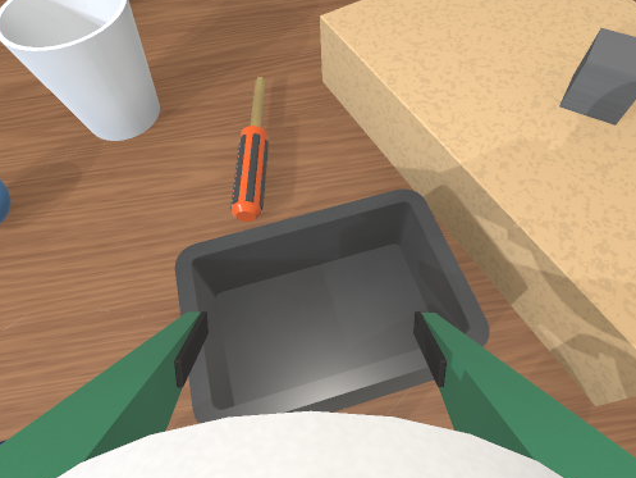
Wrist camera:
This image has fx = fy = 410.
Operator: how far between the cup at 87,64 and the cube at 612,76
(in cm) Reply in plain English.
Robot: I get 26.7 centimeters.
Operator: What's the range from the camera to point 369,104 (cm)? Reply in plain English.
Robot: Roughly 25.7 centimeters.
Operator: What distance separates point 581,338 from the camera (cm)? Reply in plain English.
Robot: Approximately 17.9 centimeters.
Operator: Estimate the distance from the camera to the screwdriver at 251,163. (in cm) Reply in plain English.
Robot: The depth is 24.8 centimeters.
Operator: The tray at 321,308 and the box at 545,172: distance (cm)? Reply in plain English.
Robot: The distance is about 12.8 centimeters.
Operator: Which has the larger distance to the camera, the cube at 612,76 or the cup at 87,64? Reply in plain English.
Robot: Farther: the cup
Operator: Please compare point 454,297 and point 495,314 and say which is nearer to the camera. Reply in plain English.
Robot: Point 454,297 is closest.
Operator: Does point 390,44 appear closer to the camera than the box at 545,172 in this picture?
Robot: No.
